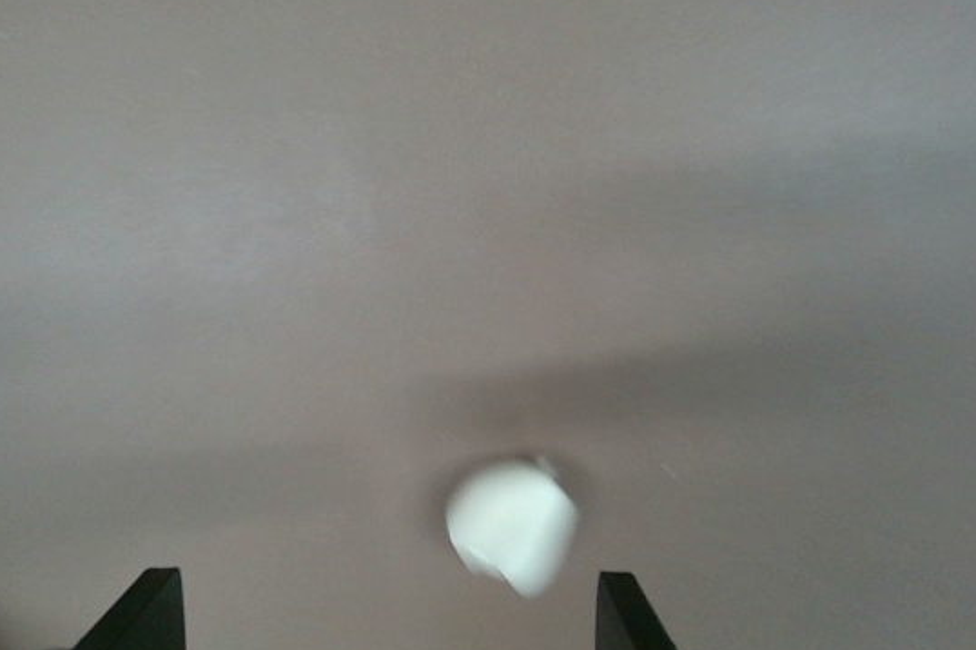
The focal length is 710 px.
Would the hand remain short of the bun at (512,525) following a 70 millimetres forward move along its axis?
Yep.
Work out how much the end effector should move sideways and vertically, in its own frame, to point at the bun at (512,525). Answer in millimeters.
46 millimetres to the right and 31 millimetres down.
